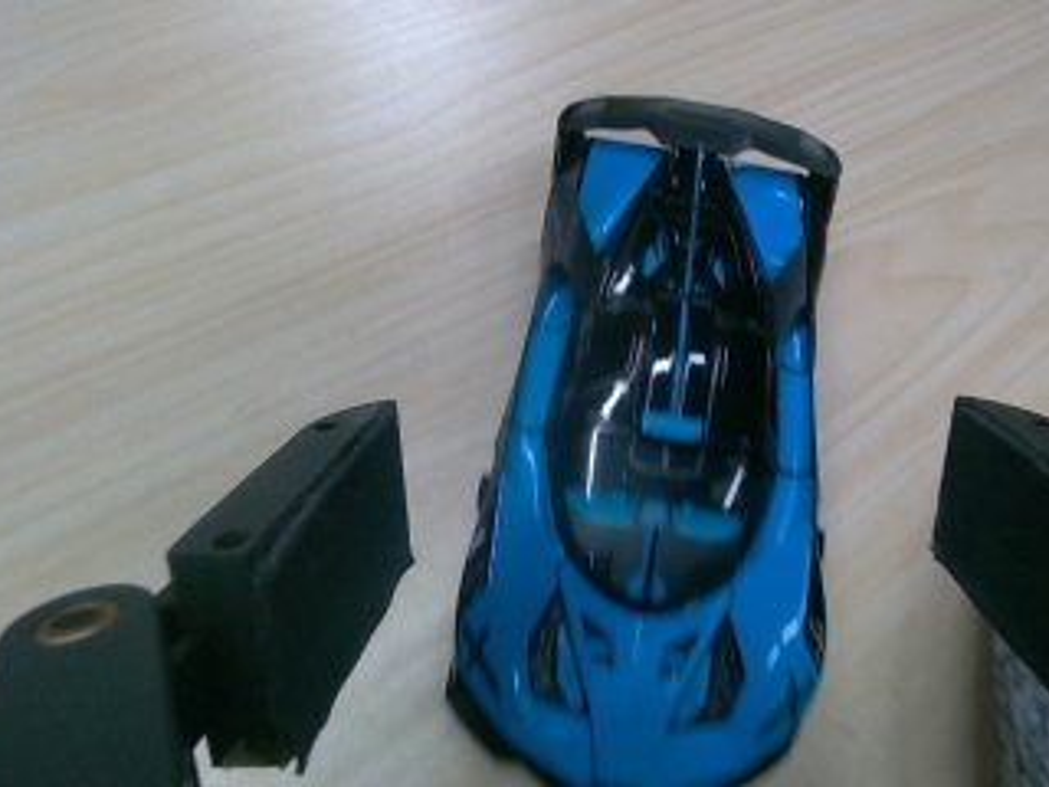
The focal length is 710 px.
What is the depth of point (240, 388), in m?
0.164
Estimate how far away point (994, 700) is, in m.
0.151
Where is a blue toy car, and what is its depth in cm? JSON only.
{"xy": [640, 627], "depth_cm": 12.7}
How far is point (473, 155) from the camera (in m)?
0.203
